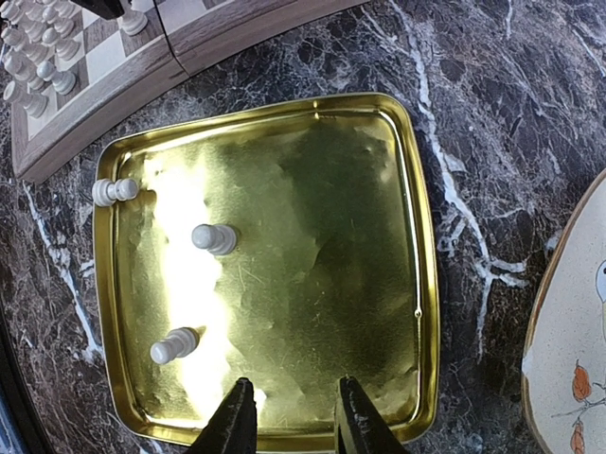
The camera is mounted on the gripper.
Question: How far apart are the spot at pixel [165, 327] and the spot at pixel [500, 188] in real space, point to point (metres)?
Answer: Somewhere around 0.195 m.

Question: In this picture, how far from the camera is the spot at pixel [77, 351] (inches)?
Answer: The spot at pixel [77, 351] sits about 6.8 in away.

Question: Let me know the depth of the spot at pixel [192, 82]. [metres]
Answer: Estimated at 0.179 m.

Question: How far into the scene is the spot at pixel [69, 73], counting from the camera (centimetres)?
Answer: The camera is 16.0 cm from the spot at pixel [69, 73].

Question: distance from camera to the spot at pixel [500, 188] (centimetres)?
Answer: Roughly 14.8 cm.

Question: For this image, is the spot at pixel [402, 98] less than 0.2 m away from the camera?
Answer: yes

